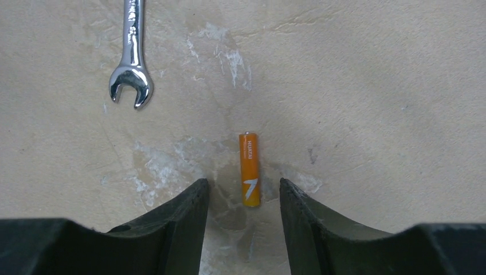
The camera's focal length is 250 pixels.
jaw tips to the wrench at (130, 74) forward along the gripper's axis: 4.5 centimetres
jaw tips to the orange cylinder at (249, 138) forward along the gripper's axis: 1.7 centimetres
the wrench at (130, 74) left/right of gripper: left
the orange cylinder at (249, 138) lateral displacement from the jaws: 0.3 centimetres right
